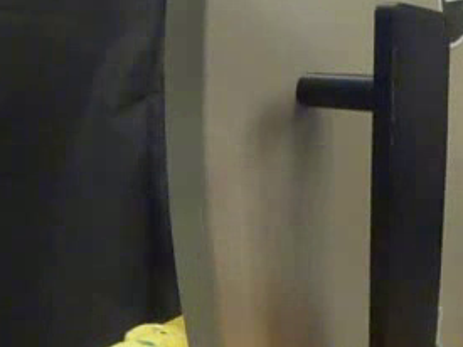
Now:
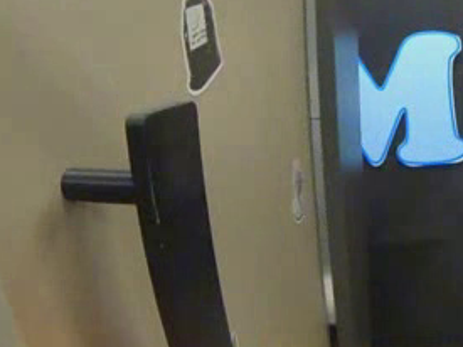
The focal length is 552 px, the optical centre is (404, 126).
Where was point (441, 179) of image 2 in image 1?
out of view
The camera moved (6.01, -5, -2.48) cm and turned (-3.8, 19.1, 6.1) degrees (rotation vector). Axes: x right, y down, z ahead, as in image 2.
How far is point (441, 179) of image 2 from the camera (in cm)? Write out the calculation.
Same point in image 1: out of view, so can't triangulate
Depth ≈ 105.9 cm
